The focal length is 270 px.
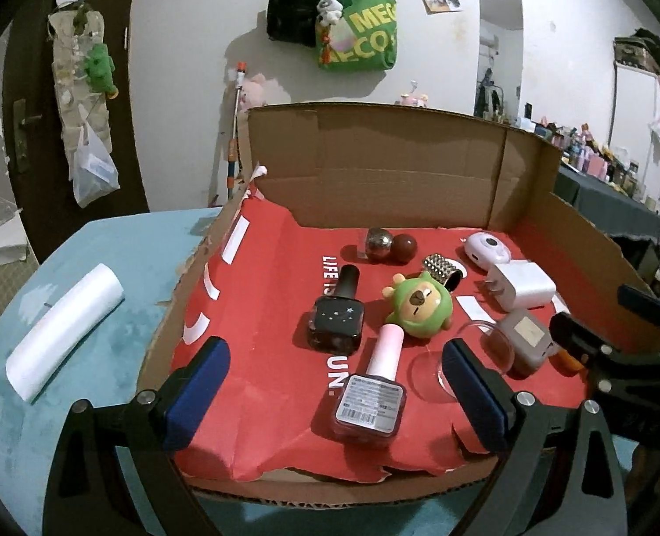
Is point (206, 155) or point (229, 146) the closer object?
point (229, 146)

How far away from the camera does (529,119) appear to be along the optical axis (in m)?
1.02

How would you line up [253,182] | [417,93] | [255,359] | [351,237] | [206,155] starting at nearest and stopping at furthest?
[255,359] → [253,182] → [351,237] → [417,93] → [206,155]

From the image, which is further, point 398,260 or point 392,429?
point 398,260

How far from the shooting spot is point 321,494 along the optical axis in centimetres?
9.1

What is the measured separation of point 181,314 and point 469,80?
1445mm

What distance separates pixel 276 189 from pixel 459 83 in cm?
124.6

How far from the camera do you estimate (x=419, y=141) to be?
0.25 metres

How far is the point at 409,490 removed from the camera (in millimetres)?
88

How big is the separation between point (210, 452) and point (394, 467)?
87mm

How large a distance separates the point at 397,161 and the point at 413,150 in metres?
0.02

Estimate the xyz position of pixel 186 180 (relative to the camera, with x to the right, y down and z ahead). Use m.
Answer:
(-0.749, -0.454, 1.218)

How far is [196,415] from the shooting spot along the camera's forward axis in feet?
0.24

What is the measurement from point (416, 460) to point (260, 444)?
8.1 cm

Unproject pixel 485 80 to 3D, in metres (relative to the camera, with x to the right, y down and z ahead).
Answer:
(2.416, -2.911, 2.947)

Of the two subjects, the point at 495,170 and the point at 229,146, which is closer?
the point at 495,170

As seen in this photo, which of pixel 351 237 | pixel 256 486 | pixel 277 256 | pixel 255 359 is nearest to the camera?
pixel 256 486

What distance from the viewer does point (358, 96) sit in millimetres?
1025

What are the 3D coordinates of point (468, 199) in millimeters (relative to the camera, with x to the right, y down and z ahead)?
(163, -81, 284)

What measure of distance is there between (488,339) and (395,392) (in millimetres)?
96

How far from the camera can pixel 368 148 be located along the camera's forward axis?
9.90 inches

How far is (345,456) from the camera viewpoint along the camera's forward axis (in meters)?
0.11

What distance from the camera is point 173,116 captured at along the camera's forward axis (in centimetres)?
100.8
